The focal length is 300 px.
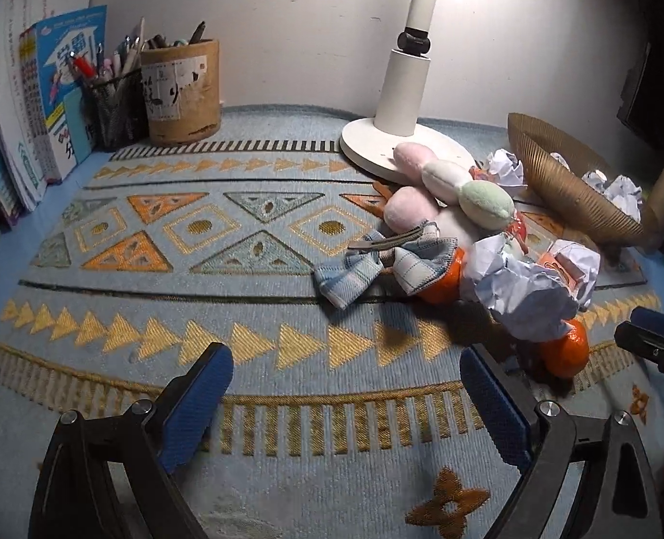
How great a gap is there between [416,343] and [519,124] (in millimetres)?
388

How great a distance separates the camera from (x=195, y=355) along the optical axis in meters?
0.141

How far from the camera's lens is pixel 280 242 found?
203mm

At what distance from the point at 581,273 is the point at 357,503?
0.750 feet

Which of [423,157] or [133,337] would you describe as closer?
[133,337]

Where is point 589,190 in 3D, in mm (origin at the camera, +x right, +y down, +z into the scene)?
(244, -74, 193)

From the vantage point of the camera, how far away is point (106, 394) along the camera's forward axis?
115mm

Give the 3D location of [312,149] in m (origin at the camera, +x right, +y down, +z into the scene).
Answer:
(-0.022, -0.130, 0.301)

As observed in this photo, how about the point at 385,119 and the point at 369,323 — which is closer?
the point at 369,323

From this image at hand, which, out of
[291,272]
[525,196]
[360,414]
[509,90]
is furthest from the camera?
[509,90]

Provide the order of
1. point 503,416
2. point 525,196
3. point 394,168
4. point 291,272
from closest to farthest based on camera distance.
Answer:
point 503,416 < point 291,272 < point 394,168 < point 525,196

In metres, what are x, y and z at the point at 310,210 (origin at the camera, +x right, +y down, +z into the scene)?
(-0.017, -0.046, 0.230)

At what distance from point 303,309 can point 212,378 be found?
8.0 cm

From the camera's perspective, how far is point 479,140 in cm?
37.8

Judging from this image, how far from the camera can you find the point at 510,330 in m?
0.140

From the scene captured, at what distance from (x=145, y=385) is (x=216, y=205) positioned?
0.495 ft

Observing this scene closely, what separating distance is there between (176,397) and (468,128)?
1.550 feet

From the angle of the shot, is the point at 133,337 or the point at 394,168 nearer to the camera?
the point at 133,337

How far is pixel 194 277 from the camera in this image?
175 millimetres

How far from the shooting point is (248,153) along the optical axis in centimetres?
28.6

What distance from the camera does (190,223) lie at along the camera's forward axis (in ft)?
0.683

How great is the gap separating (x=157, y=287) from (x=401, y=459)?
0.171 meters

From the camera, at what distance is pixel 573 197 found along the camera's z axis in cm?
21.4
